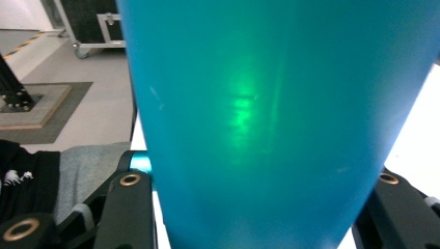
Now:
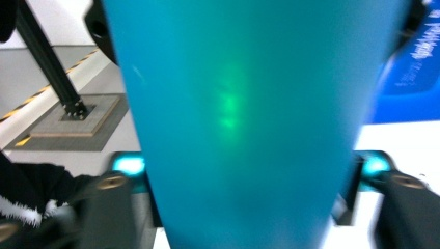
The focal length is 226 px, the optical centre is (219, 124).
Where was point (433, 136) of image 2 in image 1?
hidden
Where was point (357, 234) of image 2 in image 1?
hidden
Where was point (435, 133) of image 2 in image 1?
hidden
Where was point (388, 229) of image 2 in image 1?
on the gripper
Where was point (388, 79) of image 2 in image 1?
hidden
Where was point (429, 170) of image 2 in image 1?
hidden
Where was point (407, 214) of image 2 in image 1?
on the gripper
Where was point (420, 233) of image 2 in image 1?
on the gripper
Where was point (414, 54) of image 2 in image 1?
hidden
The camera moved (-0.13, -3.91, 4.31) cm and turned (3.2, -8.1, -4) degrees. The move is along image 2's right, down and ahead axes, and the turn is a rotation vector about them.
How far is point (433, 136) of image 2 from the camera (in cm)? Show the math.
Same point in image 1: hidden, so can't triangulate
Depth by eye ≈ 29.1 cm
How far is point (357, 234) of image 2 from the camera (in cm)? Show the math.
Same point in image 1: hidden, so can't triangulate
Depth by eye ≈ 19.3 cm
